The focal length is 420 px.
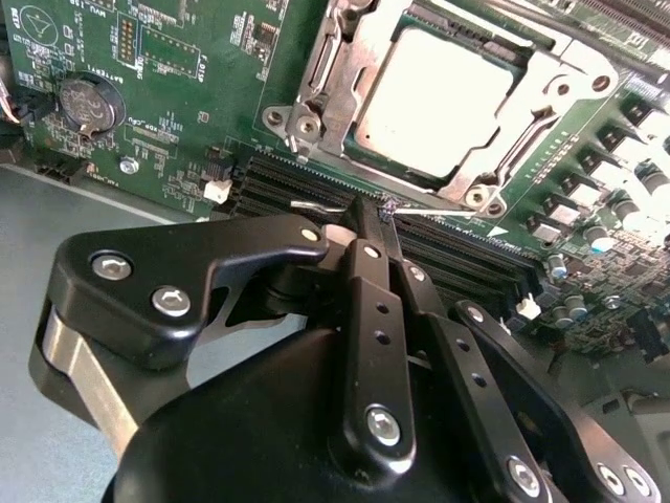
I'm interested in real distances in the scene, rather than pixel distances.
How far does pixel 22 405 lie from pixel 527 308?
0.19m

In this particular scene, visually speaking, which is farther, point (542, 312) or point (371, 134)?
point (542, 312)

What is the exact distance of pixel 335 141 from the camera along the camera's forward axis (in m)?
0.15

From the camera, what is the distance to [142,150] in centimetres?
17.0

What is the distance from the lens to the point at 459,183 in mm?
155

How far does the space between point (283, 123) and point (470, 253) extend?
9.9 cm

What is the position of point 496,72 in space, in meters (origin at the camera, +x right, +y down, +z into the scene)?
(0.050, -0.054, 0.126)

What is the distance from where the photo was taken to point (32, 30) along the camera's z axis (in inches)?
5.58

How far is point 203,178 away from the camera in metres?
0.17

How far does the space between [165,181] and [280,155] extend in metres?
0.06

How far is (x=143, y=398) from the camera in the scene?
6.4cm

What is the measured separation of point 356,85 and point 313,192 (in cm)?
5.0

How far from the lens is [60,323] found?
0.233 ft

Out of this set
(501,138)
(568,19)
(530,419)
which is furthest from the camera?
(501,138)

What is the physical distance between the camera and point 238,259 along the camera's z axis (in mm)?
91

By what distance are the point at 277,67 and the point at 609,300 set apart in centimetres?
18.1

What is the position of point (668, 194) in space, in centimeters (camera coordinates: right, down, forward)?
(12.0, -2.0, 14.6)

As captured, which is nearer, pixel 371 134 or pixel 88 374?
pixel 88 374

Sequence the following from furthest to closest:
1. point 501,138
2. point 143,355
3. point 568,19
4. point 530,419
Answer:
point 501,138, point 568,19, point 530,419, point 143,355

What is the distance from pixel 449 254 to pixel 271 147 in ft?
0.30

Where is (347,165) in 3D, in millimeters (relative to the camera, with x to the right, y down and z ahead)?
(5, -32, 160)

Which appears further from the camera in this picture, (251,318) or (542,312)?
(542,312)

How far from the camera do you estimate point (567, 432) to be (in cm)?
8.7
